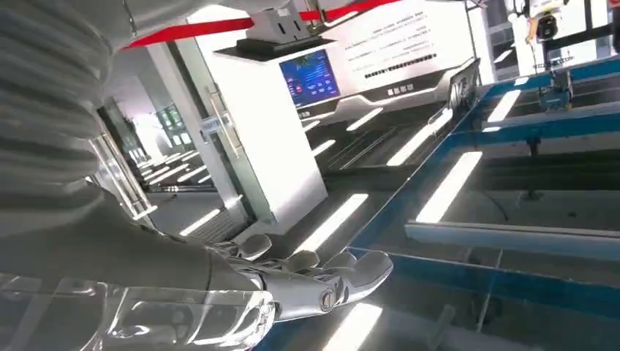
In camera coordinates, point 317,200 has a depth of 392.4 centimeters.
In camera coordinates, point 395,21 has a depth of 601.7 centimeters.
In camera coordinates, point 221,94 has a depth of 320.3 centimeters.
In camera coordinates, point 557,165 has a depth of 325.7 centimeters.
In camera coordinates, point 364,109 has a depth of 661.9 centimeters.
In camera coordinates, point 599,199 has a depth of 278.5 centimeters.
